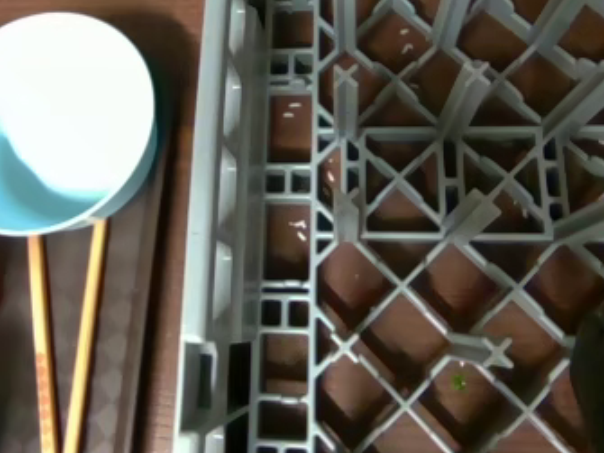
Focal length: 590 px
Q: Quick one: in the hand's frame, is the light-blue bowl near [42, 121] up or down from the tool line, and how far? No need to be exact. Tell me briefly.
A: The gripper should go 6 cm down.
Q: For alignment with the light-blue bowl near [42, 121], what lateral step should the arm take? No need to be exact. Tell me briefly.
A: Close to 14 cm left.
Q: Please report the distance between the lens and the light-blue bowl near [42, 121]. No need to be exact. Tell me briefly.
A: Maybe 34 cm.
